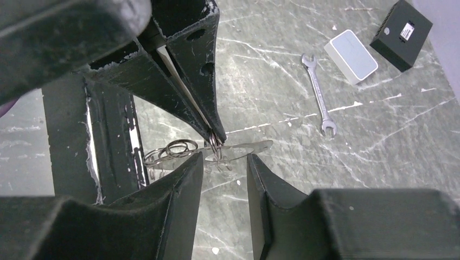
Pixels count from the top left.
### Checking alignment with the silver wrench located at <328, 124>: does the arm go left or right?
Right.

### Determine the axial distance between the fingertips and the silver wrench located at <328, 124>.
Roughly 21.2 centimeters.

